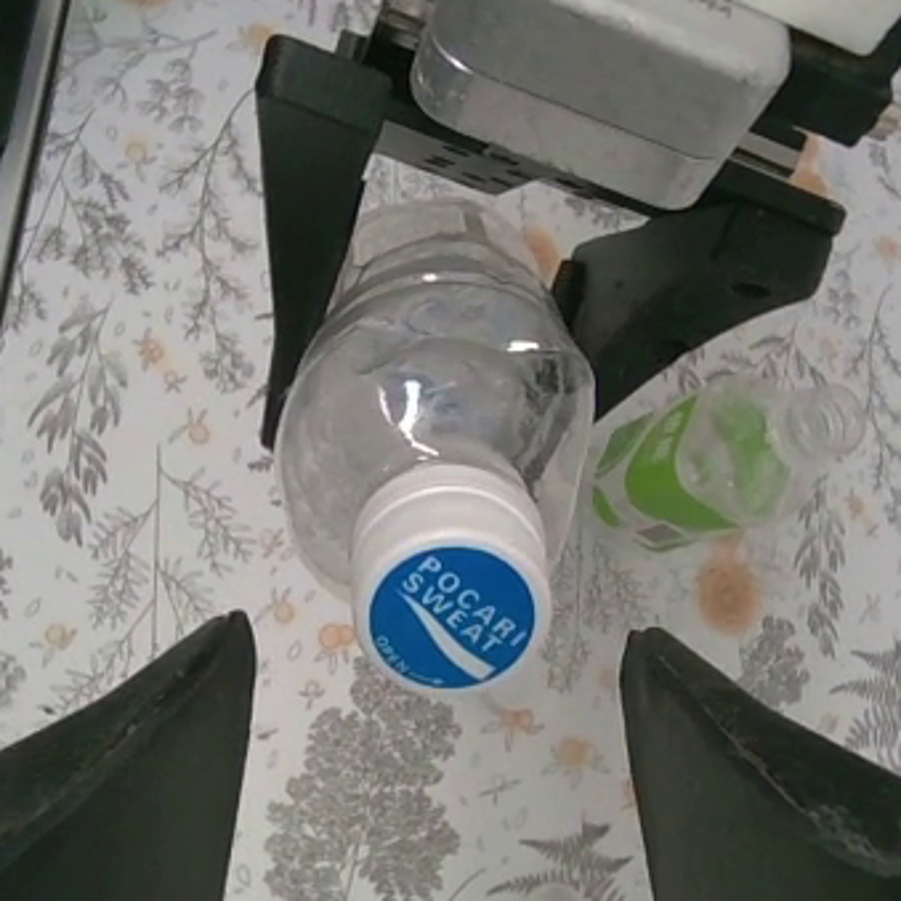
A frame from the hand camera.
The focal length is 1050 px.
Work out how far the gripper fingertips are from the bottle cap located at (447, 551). Roughly 0.6 inches
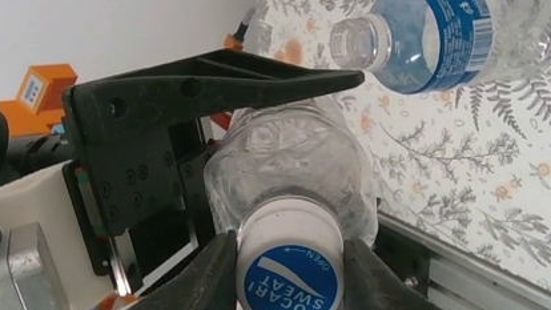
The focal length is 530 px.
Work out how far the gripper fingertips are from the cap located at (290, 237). Roughly 0.6 inches
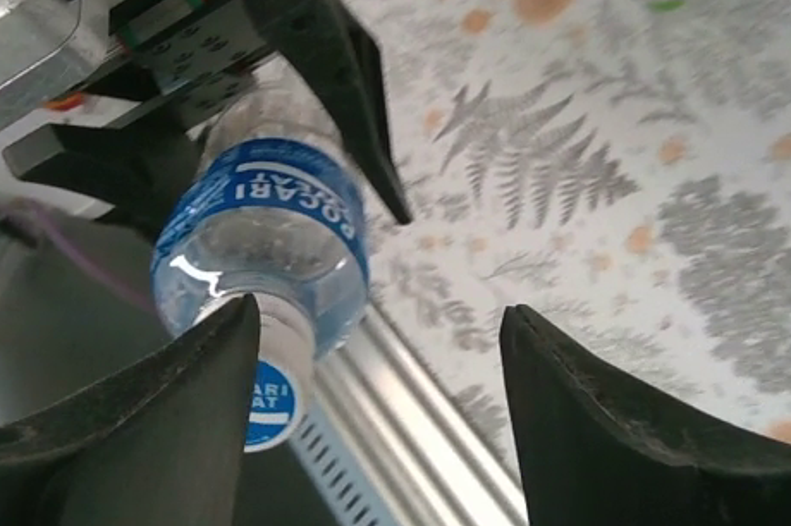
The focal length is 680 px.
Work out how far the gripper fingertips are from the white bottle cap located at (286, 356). Roughly 1.0 inches
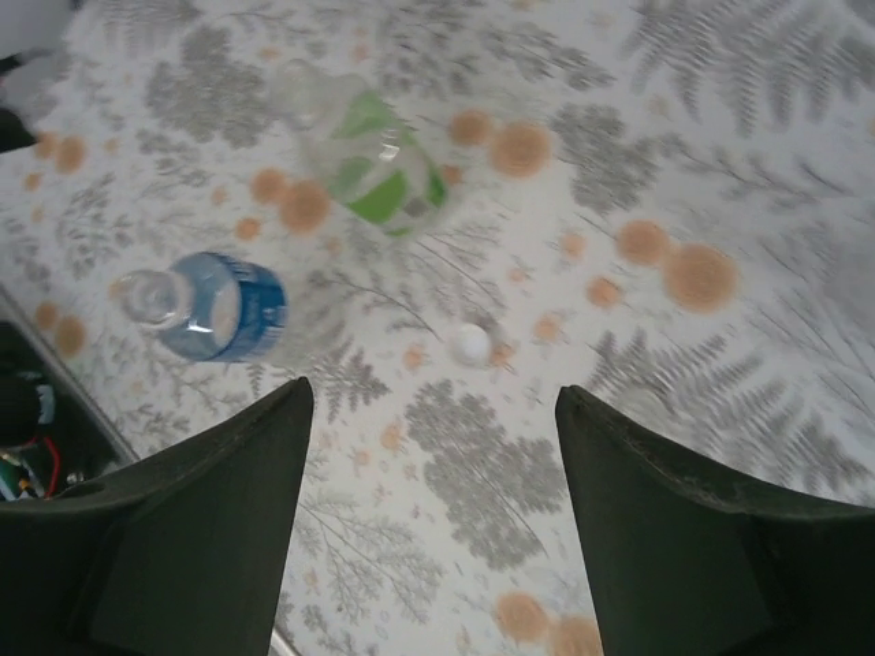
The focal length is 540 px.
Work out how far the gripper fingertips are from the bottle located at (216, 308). Roughly 7.4 inches
